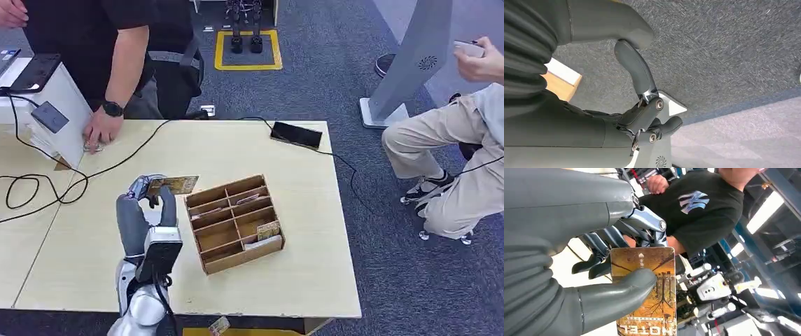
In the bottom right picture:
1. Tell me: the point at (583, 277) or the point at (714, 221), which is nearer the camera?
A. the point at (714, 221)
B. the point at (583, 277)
B. the point at (583, 277)
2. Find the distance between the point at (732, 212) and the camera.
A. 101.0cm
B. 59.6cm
B. 59.6cm
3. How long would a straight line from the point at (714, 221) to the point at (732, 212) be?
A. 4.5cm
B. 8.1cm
B. 8.1cm
